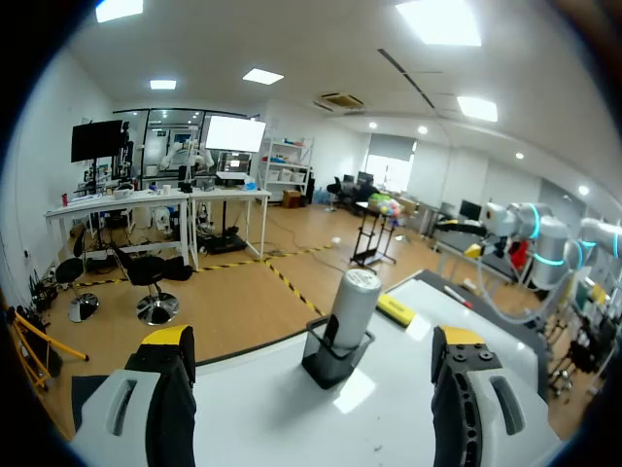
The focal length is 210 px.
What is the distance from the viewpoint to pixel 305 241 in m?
2.930

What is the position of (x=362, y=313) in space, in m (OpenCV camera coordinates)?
(0.053, 0.084, 0.222)

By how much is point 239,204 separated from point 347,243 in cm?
257.1

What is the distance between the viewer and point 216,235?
2497 mm

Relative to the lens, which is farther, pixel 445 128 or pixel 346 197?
pixel 346 197

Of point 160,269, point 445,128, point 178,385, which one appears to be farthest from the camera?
point 445,128

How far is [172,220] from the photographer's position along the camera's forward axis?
2.479m

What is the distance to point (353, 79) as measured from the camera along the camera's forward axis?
2455 millimetres

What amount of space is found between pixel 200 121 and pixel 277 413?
19.819 ft

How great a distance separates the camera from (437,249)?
12.895 ft

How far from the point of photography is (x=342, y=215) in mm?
4932

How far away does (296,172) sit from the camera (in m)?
4.853

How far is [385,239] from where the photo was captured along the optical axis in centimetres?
356.3

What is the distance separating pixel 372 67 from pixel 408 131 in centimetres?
269.0

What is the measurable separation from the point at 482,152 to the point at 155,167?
6.252 m

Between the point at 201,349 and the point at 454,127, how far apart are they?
15.761 feet

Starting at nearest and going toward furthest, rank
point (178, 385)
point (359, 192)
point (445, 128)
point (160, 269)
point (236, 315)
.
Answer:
point (178, 385) → point (160, 269) → point (236, 315) → point (445, 128) → point (359, 192)

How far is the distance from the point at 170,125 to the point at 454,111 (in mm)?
6268

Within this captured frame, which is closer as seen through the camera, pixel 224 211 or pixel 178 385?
pixel 178 385

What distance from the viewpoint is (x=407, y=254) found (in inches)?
129.68

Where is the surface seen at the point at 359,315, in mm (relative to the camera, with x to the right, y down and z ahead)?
(50, 86, 223)

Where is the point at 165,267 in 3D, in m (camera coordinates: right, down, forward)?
(-0.986, 0.172, 1.083)

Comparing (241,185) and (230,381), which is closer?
(230,381)
